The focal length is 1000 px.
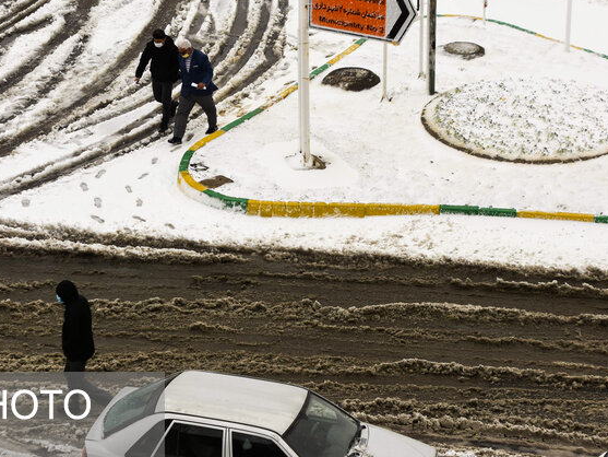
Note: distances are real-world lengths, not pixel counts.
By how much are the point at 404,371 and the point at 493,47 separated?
9.23m

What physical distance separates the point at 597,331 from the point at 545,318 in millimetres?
599

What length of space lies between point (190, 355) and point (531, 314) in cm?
392

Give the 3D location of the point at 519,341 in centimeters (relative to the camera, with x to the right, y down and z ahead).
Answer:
(239, 126, 1110)

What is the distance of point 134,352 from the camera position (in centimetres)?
1111

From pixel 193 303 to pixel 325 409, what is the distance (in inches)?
136

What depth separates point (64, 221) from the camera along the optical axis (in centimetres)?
1361

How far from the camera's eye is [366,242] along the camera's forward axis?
42.8 ft

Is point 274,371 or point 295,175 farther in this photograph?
point 295,175

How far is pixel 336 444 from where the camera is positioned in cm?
860

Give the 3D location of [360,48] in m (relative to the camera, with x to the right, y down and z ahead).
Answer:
(1.05, -3.30, 18.36)

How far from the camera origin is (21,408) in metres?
10.3

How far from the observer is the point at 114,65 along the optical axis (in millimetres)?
17806

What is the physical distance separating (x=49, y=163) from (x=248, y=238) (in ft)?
12.1

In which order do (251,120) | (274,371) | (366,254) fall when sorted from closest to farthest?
(274,371) → (366,254) → (251,120)

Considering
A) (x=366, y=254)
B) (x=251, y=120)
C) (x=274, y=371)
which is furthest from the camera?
(x=251, y=120)

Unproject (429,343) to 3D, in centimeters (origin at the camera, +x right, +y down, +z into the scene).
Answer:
(140, 128, 1113)

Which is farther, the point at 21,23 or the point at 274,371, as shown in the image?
the point at 21,23

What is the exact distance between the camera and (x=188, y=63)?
15005 millimetres

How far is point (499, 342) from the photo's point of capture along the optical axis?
11.1 meters

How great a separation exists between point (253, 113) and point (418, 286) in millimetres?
5390

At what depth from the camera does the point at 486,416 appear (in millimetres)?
10072

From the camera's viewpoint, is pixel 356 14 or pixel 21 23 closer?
pixel 356 14
